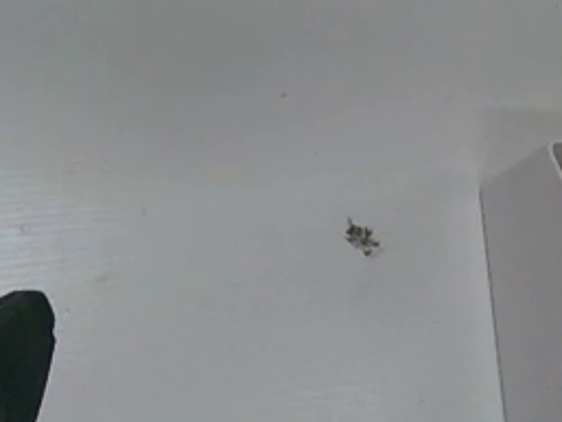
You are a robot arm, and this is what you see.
### How far away does pixel (132, 49) sit from the point where this was shot (cm)? Leave out the unit.
44.2

### Does the camera see pixel (510, 73) at a greater distance than pixel (204, 361)? Reply YES or NO.
YES

### In this photo, does pixel (447, 68) lie less than 32 centimeters from the point the shot was taken from? Reply YES or NO.
NO

### Camera distance of pixel (530, 162) (cm)? Leave out the unit.
42.6

### Quick one: depth of pixel (16, 162) (cm)? Leave out the unit.
41.2

### What's the camera's distance to pixel (156, 184) (cm)? Leave out the unit.
42.8

